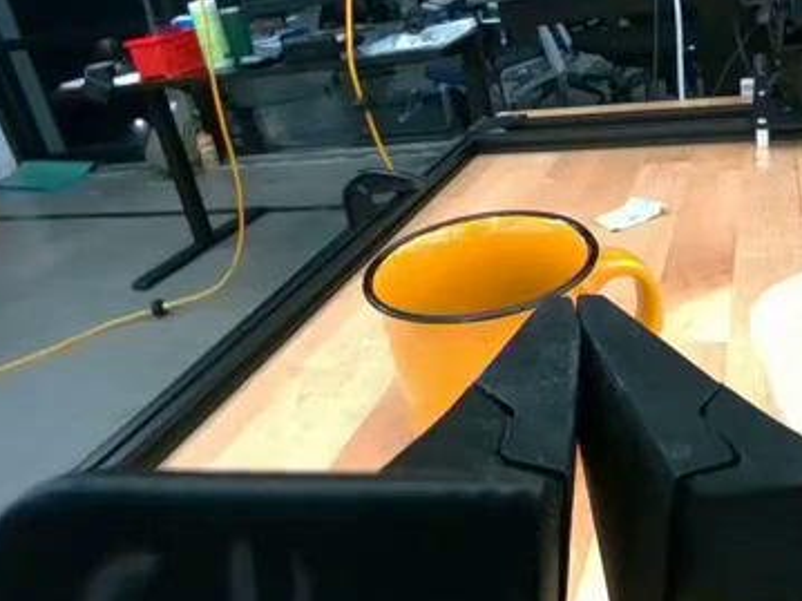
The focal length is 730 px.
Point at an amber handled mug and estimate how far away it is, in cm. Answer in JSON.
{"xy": [468, 273], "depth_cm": 38.8}
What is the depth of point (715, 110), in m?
0.79
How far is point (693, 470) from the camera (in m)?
0.06
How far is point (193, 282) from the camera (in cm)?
271.1
